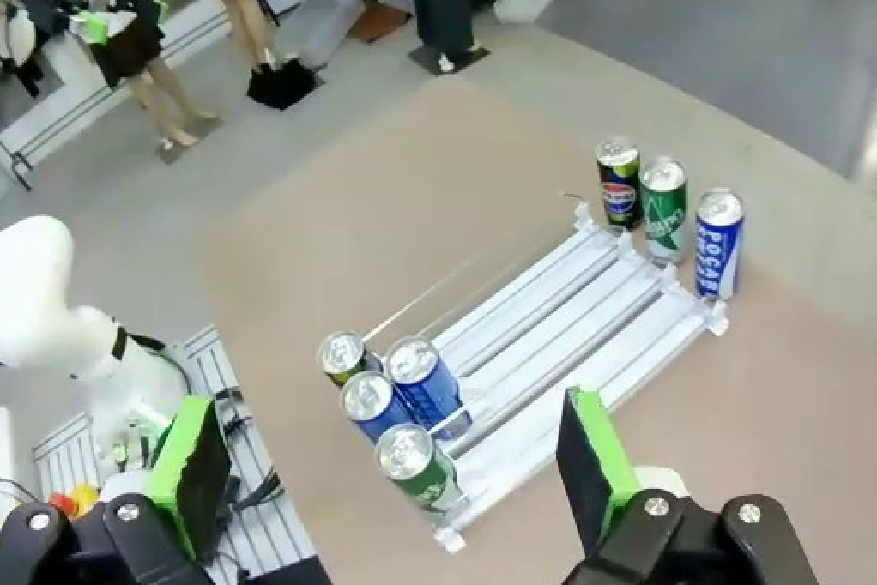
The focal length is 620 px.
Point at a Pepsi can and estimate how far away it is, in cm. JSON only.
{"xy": [373, 404], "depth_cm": 54.4}
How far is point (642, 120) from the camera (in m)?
2.130
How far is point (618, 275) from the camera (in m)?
0.706
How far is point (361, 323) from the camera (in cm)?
80.4
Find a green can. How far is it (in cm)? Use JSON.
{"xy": [663, 177], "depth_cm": 62.2}
